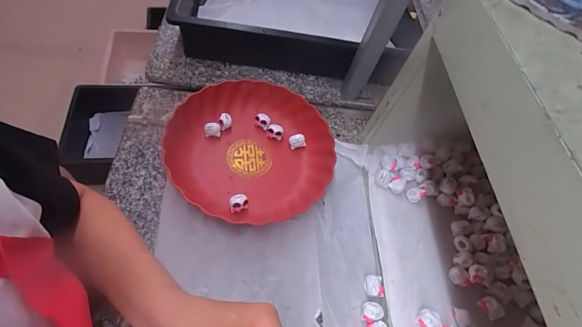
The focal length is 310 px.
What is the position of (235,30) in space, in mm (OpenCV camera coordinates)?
(-94, -222, 511)

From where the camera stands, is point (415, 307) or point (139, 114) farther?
point (139, 114)

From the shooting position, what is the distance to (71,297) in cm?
21.2

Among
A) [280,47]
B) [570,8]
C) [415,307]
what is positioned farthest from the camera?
[280,47]

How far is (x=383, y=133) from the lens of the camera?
503 millimetres

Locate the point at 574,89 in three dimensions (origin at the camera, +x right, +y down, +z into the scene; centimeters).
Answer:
(19.9, -5.2, 23.4)

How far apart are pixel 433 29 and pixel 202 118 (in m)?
0.340

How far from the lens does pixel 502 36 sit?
10.28 inches

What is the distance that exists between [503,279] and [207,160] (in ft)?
1.445

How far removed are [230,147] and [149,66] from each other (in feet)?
0.750

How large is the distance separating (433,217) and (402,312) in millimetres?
150

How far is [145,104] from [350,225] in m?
0.389

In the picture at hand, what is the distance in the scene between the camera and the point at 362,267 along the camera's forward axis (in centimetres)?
43.5

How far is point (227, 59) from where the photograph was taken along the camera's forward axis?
0.582 meters

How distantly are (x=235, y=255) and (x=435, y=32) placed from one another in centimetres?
35.8

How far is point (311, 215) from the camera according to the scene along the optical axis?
17.64 inches

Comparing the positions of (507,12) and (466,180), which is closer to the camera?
(507,12)

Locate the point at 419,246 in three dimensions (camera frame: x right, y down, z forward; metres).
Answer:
(0.177, 0.114, 0.450)

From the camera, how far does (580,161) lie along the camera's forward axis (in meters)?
0.198

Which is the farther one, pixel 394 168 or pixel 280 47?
pixel 280 47

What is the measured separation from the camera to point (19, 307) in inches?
7.20

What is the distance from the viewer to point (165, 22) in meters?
0.591

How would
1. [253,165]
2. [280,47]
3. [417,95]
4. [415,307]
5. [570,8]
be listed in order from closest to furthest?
[570,8] < [415,307] < [417,95] < [253,165] < [280,47]
